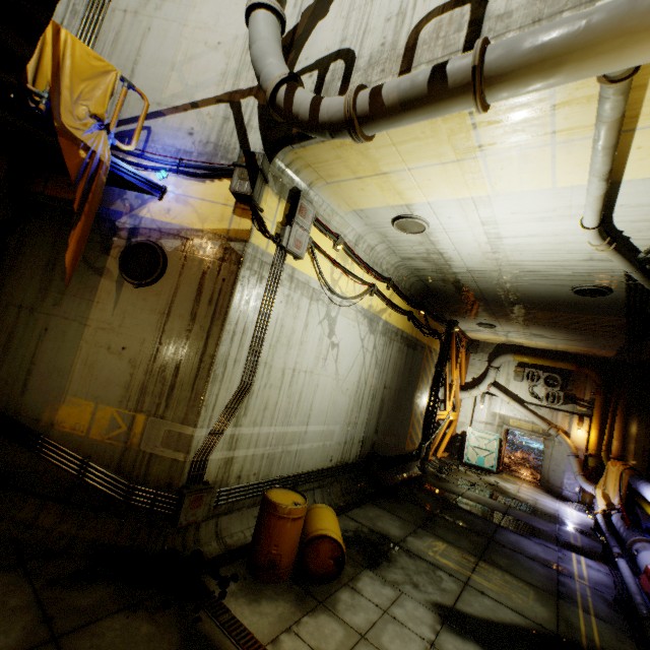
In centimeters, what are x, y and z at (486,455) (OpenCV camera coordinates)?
(880, 709, 1766)

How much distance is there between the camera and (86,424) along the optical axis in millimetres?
5402

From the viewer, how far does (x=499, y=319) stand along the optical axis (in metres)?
13.9

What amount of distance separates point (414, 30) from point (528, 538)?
41.1ft

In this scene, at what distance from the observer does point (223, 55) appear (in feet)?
20.4

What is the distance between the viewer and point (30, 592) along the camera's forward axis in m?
4.02

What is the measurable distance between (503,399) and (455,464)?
14.9 feet

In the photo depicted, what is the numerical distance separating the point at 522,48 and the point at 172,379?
20.0 feet

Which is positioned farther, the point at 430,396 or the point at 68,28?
the point at 430,396

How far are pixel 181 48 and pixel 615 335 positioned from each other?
1600cm

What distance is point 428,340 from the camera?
13695 mm

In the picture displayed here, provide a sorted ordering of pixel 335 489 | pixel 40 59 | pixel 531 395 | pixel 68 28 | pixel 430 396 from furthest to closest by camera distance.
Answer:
1. pixel 531 395
2. pixel 430 396
3. pixel 335 489
4. pixel 68 28
5. pixel 40 59

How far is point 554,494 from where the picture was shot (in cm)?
1603

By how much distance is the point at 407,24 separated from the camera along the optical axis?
4.62 meters

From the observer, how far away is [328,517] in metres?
6.16

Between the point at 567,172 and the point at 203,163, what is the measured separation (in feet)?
19.4

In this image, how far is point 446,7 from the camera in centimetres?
430

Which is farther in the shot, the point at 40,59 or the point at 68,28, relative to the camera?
the point at 68,28

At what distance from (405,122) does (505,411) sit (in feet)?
60.3

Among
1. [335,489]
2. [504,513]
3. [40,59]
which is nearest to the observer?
[40,59]

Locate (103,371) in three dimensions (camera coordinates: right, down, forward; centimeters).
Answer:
(-376, 78, 550)

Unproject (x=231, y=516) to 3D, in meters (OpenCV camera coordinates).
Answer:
(-1.79, 3.64, 6.19)

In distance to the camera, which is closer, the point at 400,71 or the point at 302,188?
the point at 400,71
